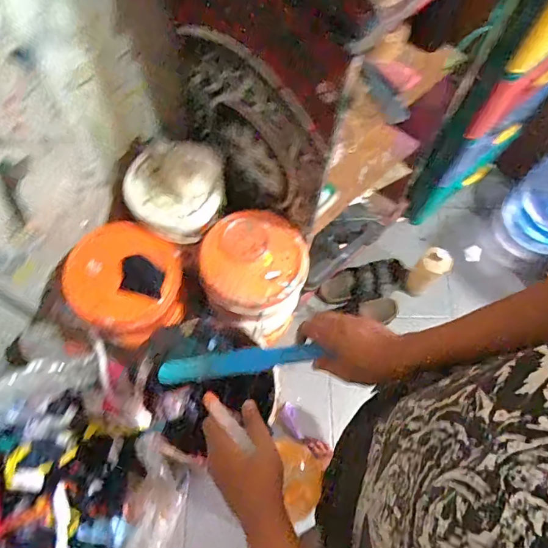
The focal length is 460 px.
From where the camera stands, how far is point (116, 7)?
754mm

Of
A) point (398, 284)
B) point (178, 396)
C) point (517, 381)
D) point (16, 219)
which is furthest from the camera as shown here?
point (398, 284)

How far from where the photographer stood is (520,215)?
1.515 m

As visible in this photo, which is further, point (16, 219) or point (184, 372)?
point (184, 372)

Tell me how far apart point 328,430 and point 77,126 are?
39.85 inches

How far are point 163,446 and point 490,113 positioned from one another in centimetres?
113.0

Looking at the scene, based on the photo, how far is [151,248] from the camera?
986mm

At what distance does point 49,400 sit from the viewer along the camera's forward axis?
3.215 feet

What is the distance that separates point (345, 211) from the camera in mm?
1366

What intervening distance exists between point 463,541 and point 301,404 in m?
1.122

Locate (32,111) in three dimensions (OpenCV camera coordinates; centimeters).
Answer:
(-37.4, -25.1, 71.1)

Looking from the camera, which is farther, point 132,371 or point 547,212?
point 547,212

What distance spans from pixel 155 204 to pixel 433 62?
2.172 ft

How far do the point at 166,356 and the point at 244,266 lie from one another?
0.318 m

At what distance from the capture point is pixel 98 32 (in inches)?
29.53

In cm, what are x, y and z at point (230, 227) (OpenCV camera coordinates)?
(-9.1, -9.6, 95.7)

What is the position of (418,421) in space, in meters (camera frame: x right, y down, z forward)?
(0.106, 0.109, 0.339)

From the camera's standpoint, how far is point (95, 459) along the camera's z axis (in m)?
0.926

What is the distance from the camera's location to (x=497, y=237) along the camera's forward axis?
1556 millimetres

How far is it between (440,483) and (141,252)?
0.816 metres

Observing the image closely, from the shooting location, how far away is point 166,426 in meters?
0.964

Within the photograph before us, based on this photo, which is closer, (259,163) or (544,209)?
(259,163)

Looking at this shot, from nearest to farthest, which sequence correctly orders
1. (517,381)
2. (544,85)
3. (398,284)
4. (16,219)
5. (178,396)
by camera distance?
(517,381) → (16,219) → (178,396) → (544,85) → (398,284)
